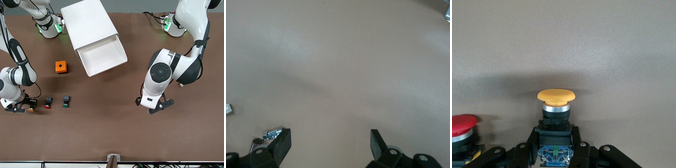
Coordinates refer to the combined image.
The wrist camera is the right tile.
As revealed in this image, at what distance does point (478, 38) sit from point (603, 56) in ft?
0.472

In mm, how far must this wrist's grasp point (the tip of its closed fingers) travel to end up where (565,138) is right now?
29

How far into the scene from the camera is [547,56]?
156 millimetres

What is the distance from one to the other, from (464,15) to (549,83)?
0.399 ft

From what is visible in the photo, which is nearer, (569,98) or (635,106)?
(569,98)

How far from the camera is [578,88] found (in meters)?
0.160

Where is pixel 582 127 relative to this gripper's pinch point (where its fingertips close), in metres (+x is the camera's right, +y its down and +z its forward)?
(0.033, -0.008, 0.001)

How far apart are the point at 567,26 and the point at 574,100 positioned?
86mm

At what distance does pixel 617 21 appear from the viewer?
15.3 cm

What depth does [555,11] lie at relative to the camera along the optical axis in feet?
0.496

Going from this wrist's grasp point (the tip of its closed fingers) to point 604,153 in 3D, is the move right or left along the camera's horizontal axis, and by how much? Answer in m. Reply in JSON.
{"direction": "right", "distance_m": 0.041}

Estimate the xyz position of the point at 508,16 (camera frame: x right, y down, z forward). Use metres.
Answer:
(-0.063, -0.076, 0.151)

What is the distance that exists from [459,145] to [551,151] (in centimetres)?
9.5

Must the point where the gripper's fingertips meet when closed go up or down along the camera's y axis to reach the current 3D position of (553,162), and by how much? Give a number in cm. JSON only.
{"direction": "down", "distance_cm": 2.2}

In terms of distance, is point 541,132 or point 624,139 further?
point 624,139

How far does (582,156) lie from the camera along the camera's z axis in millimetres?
95

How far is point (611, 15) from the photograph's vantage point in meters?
0.153

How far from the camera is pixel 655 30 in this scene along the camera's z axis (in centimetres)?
15.5

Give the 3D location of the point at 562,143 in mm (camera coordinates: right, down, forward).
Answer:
(-2, 60, 137)

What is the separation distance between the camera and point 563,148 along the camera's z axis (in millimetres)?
139

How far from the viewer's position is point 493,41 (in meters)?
0.154

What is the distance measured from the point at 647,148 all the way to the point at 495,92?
19.9 centimetres

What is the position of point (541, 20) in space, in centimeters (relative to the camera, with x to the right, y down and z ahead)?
(-2.6, -7.2, 15.2)

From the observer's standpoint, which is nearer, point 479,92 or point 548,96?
point 548,96

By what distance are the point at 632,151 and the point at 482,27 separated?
0.763ft
